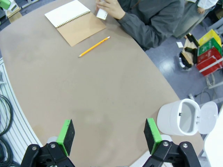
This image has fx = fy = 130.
Q: Is the small white roll at 101,13 less than 0.39 m away from where the picture was taken? (Y/N)
A: N
Q: How far is it from the spot at 117,16 over to the small white roll at 101,13?
A: roughly 0.075 m
Q: Distance from camera to the spot at 118,145: does it exceed 0.8 m? (Y/N)
A: N
Q: Depth of the spot at 216,47 from the viewer?
A: roughly 1.632 m
Q: What distance separates the spot at 186,21 from the camera?
A: roughly 1.486 m
